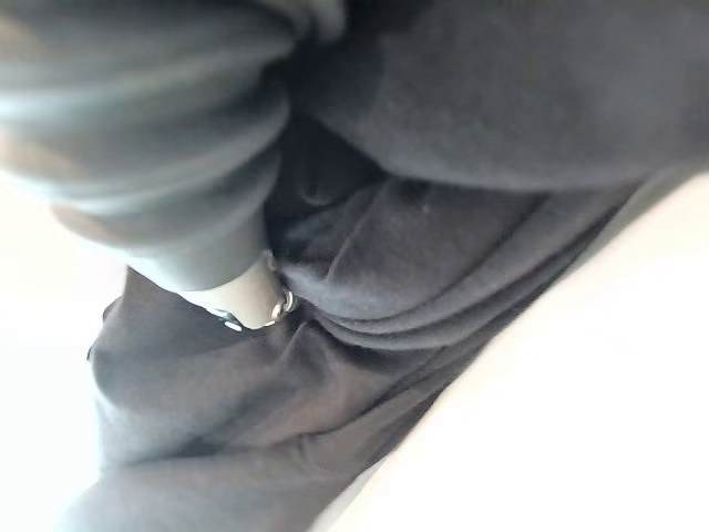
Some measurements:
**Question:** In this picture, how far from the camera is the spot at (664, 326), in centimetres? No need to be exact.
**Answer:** I'd say 9 centimetres.

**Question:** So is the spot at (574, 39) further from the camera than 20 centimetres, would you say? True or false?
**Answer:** False.

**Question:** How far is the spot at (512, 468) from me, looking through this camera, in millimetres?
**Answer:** The depth is 146 millimetres.

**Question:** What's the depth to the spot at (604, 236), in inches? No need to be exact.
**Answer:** Depth: 4 inches.

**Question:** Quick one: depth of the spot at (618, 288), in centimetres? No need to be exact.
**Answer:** Its depth is about 10 centimetres.

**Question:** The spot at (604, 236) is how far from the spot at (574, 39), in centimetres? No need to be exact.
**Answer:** ~6 centimetres

